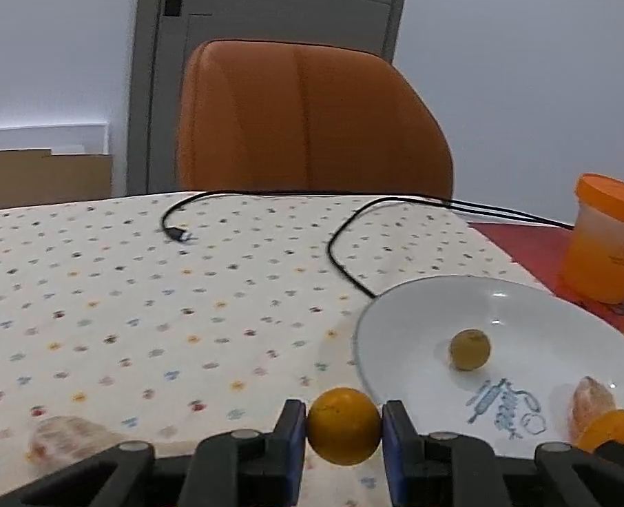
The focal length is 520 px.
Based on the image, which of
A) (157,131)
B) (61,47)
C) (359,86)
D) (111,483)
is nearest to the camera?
(111,483)

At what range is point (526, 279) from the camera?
17.69 inches

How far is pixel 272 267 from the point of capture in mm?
411

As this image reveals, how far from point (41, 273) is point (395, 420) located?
0.329 meters

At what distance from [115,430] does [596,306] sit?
426 millimetres

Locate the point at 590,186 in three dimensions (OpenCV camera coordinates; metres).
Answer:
(0.260, -0.067, 0.429)

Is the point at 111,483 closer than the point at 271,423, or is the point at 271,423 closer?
the point at 111,483

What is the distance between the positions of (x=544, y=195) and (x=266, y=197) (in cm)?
81.8

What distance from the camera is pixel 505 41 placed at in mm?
1196

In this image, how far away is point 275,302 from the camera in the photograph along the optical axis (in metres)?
0.367

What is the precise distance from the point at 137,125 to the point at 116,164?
15.0cm

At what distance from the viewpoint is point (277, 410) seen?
0.265 metres

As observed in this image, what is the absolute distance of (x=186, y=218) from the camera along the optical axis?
1.557 feet

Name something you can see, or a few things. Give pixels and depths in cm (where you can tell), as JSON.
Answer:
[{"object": "black cable", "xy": [331, 246]}, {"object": "spotted tablecloth", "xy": [76, 313], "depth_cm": 31.9}, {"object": "white plate", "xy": [615, 342], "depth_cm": 31.0}, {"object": "orange chair", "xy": [310, 120], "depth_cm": 73.4}]

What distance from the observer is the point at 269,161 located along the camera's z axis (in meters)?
0.671

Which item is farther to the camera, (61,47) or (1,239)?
(61,47)

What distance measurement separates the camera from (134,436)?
9.37 inches

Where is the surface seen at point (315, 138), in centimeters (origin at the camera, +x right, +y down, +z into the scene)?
(0.4, -17.0, 74.2)
